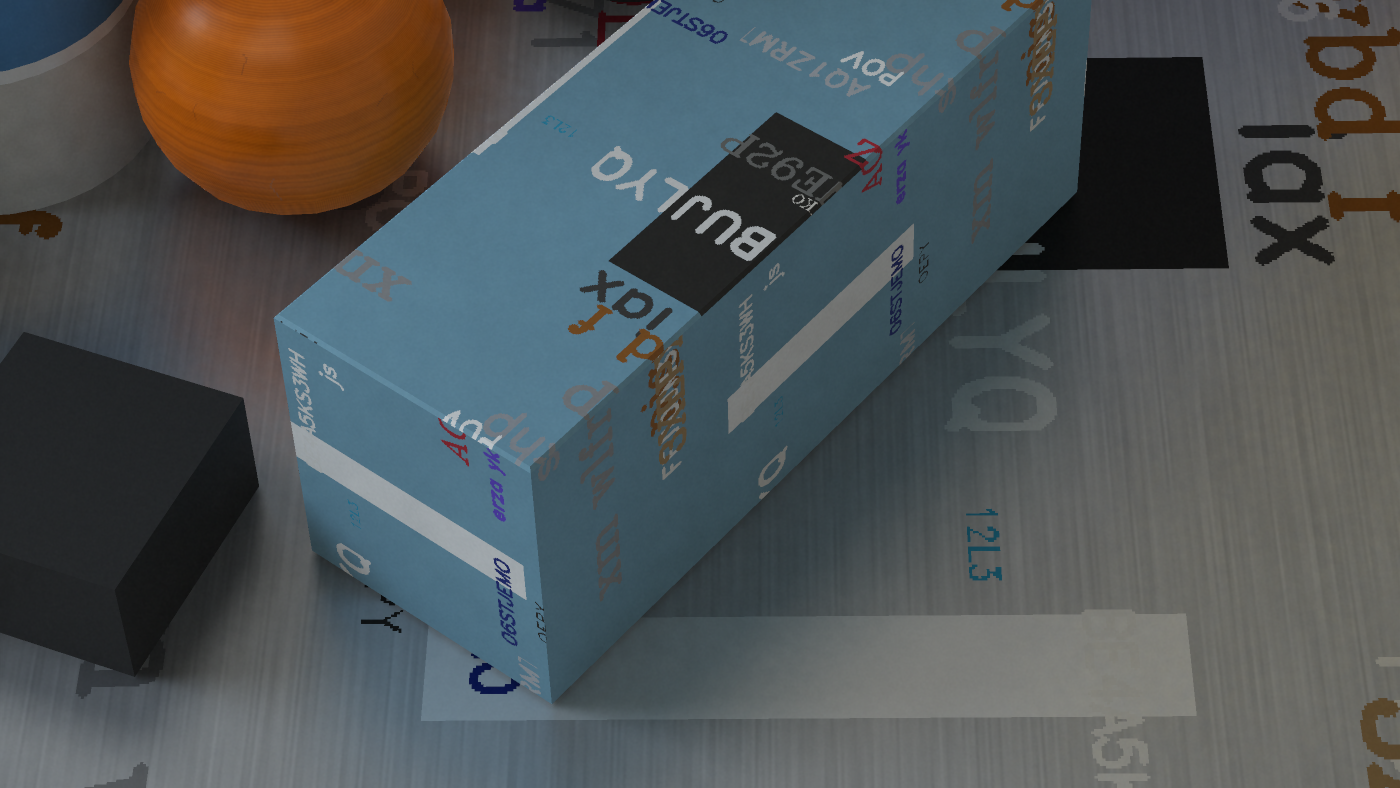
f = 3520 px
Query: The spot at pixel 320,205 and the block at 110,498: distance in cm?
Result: About 10.3 centimeters
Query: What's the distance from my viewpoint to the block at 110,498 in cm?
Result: About 72.8 centimeters
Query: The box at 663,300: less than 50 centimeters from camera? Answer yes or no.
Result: No
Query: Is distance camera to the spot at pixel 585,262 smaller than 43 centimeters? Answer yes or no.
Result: No
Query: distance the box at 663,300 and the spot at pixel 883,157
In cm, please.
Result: About 6.3 centimeters
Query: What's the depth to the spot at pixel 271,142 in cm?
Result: About 78.0 centimeters
